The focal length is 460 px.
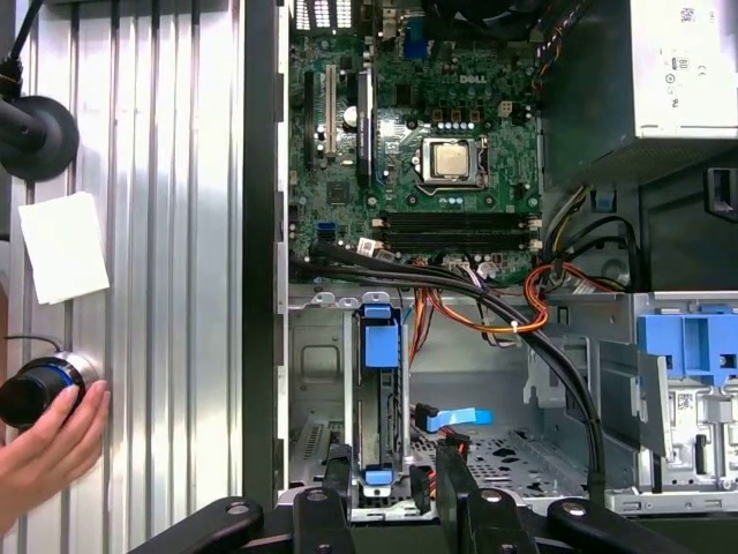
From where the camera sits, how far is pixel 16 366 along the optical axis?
43.2 cm

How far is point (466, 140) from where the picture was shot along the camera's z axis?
1.445ft

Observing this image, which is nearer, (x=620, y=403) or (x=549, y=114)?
(x=620, y=403)

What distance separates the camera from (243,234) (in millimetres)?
275

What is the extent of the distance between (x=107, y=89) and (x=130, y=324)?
236mm

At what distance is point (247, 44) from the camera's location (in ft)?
0.92

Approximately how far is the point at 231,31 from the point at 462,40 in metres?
0.23

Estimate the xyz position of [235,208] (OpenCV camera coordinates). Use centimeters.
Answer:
(-13.2, -7.3, 44.9)

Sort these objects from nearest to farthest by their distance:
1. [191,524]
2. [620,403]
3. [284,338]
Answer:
1. [191,524]
2. [284,338]
3. [620,403]

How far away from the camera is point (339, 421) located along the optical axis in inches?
17.02

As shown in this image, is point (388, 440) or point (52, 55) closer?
point (388, 440)

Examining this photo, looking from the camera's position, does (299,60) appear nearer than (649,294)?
No

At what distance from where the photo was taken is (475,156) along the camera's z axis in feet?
1.44

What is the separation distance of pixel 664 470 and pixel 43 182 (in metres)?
0.58

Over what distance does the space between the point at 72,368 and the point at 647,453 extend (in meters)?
0.48

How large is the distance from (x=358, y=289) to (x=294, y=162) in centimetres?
13.6

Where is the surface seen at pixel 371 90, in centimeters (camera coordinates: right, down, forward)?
(0.2, -15.7, 37.2)

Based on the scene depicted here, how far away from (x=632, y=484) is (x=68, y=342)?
495 millimetres

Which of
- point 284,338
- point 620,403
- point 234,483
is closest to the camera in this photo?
point 284,338

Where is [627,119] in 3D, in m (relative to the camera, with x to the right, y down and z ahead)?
(0.179, -0.113, 0.313)

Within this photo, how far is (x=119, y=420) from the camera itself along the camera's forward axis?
1.433 feet

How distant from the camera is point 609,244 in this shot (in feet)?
1.50

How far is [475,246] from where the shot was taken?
43.2 centimetres
